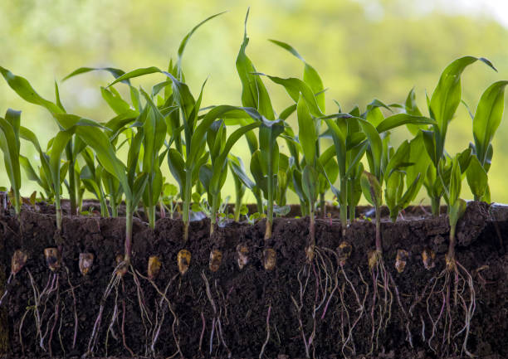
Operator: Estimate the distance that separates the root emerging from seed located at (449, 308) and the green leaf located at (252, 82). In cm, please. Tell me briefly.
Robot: ~15.8 centimetres
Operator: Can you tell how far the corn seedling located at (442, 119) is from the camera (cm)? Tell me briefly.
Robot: Maybe 35.4 centimetres.
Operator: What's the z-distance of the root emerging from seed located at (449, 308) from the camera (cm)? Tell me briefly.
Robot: Roughly 34.1 centimetres.
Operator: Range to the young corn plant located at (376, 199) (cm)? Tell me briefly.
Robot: It's roughly 34.5 centimetres from the lens.
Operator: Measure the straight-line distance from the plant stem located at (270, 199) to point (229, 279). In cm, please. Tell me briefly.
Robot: The distance is about 4.7 centimetres.
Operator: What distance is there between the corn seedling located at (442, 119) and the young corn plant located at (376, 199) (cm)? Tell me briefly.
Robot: approx 5.7 centimetres
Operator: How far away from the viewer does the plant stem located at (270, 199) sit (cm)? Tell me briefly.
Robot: Close to 34.5 centimetres.
